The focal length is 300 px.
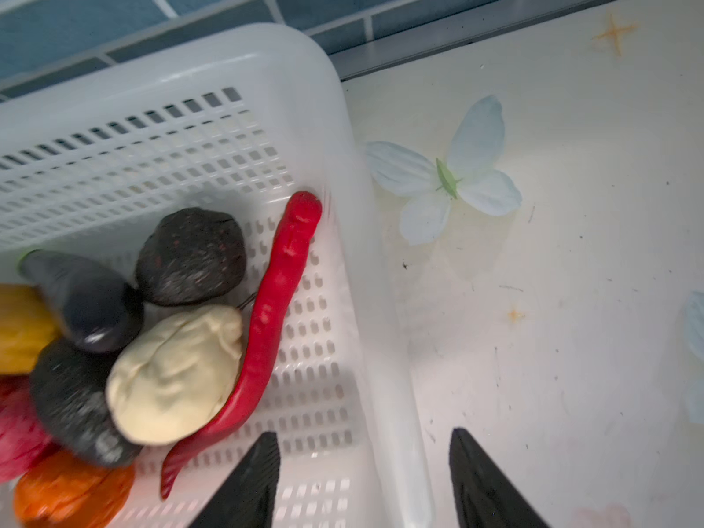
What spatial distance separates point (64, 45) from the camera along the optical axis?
0.21 meters

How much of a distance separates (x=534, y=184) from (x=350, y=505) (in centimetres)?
26.1

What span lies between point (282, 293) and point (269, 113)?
4.20 inches

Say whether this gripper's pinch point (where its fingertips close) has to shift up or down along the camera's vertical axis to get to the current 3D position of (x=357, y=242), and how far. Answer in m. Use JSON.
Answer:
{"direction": "up", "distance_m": 0.063}

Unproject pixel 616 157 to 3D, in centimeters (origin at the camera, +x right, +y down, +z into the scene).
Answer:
(18.6, -7.0, 20.7)

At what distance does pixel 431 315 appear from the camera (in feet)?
0.72

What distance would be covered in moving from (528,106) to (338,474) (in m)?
0.29

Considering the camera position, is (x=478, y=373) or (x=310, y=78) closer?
(x=310, y=78)

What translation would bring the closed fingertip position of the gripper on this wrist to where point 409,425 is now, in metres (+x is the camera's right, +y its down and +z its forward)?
(0.023, 0.011, 0.033)

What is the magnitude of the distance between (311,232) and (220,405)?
4.88 inches

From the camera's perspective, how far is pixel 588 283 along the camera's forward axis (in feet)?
0.67

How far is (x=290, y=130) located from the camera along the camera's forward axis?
0.18 m

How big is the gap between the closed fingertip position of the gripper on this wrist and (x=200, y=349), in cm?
13.2

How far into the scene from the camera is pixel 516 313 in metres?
0.21

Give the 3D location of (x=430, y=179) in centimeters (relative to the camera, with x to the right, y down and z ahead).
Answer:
(5.9, -5.9, 22.4)

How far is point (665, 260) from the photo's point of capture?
0.20 metres

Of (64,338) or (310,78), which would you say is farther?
(64,338)

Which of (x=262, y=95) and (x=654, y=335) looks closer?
(x=262, y=95)

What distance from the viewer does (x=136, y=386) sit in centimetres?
17.0

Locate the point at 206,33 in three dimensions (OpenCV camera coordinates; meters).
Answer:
(-0.102, -0.152, 0.219)

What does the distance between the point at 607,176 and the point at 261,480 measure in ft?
0.87

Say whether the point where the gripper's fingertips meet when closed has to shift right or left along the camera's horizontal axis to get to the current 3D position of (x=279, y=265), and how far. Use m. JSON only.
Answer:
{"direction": "left", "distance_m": 0.052}

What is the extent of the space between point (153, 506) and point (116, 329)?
0.534 feet

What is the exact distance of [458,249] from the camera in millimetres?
218

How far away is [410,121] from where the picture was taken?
0.23m
